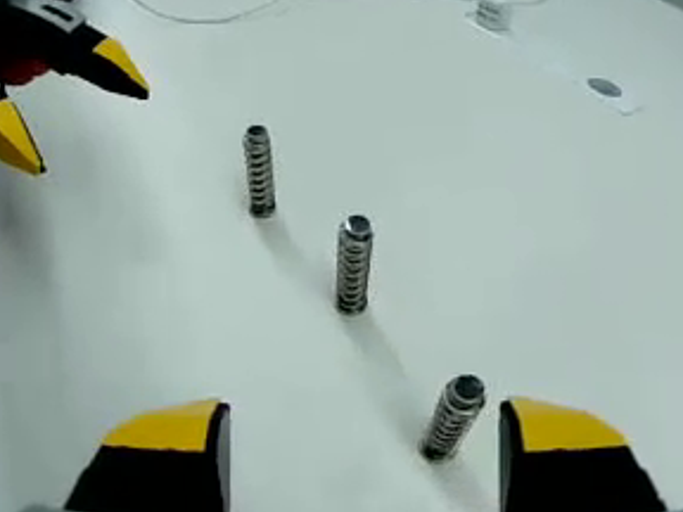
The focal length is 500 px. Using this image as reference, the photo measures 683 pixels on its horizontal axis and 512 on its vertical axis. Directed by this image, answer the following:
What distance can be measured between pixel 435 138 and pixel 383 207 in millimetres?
92

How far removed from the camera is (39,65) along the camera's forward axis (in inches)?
10.01

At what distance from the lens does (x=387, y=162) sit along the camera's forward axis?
1.140 ft

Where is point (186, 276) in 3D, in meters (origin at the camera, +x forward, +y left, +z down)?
(0.271, 0.086, 0.013)

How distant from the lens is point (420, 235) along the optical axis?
298 millimetres

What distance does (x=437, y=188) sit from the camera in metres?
0.33

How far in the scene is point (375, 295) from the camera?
10.53 inches

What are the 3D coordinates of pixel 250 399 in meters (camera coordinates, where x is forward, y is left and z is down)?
(0.222, 0.042, 0.067)

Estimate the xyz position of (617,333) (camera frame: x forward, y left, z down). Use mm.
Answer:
(248, -151, 48)

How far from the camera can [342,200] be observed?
0.32m

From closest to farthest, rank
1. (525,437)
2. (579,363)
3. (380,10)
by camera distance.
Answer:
(525,437)
(579,363)
(380,10)

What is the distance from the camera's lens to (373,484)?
0.20 m

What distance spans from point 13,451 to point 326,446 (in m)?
0.15

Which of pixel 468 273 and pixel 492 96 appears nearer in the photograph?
pixel 468 273

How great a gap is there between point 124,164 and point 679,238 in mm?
403

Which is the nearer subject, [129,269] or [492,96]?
[129,269]

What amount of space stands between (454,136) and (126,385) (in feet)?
0.95

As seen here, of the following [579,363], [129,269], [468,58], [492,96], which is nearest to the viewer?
[579,363]

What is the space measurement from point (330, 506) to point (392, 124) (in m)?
0.29

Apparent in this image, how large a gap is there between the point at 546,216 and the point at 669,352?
0.404 feet

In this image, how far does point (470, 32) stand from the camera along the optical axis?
0.53 metres

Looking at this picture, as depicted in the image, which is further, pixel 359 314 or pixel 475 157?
pixel 475 157

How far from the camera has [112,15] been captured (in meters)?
0.55
